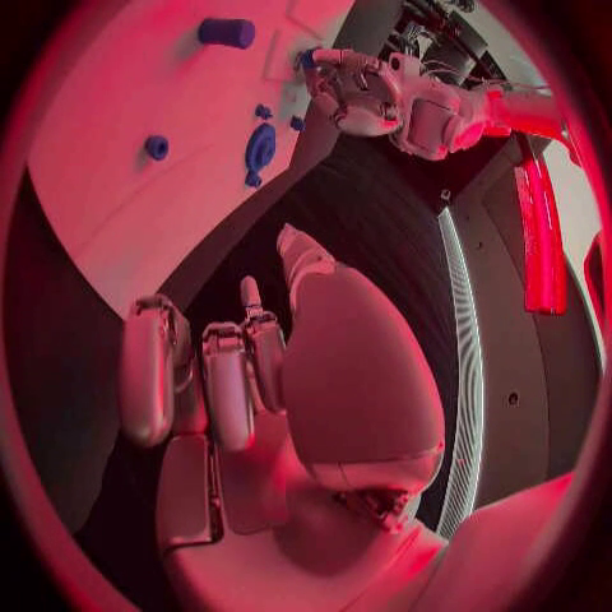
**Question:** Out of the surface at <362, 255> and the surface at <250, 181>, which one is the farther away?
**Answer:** the surface at <362, 255>

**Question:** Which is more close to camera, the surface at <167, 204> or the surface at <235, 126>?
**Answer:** the surface at <167, 204>

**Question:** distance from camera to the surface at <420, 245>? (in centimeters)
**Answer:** 135.8 centimetres

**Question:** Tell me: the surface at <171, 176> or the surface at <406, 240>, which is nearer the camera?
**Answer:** the surface at <171, 176>

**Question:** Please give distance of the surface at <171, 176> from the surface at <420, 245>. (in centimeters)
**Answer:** 179.3 centimetres

